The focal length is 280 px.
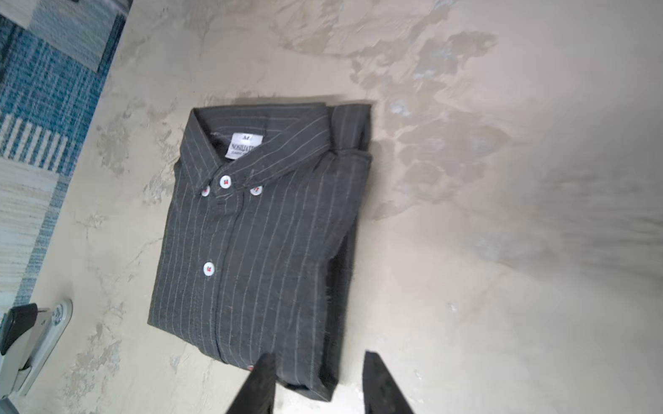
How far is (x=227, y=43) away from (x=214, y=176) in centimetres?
22.4

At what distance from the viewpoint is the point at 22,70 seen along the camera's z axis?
47.8cm

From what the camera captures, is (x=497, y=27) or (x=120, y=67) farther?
(x=120, y=67)

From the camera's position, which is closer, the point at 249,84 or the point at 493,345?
the point at 493,345

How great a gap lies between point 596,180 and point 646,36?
100 millimetres

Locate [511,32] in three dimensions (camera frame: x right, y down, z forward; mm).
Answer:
(147, -134, 241)

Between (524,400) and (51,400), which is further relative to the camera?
(51,400)

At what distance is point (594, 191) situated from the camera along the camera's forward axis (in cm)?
19.6

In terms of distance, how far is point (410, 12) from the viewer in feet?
0.932

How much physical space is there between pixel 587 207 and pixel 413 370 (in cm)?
15.9

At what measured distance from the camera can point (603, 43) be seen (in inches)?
8.42

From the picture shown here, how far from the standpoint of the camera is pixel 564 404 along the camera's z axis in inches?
6.97

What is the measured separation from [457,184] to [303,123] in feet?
0.457

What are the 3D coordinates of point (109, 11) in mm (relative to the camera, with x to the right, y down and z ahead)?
(-473, -388, 587)

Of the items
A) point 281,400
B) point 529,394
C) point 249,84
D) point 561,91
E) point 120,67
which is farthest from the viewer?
point 120,67

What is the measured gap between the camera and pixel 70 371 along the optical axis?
37.3 centimetres

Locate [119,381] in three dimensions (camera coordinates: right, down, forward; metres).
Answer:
(-0.259, 0.200, 0.331)

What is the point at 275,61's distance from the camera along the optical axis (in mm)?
344

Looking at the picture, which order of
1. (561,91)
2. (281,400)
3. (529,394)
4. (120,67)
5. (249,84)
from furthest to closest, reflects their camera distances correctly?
(120,67) → (249,84) → (281,400) → (561,91) → (529,394)

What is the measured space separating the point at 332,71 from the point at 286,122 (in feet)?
0.264

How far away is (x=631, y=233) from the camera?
0.603 feet

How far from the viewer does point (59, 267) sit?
44.4 centimetres

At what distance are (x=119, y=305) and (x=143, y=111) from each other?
278 mm
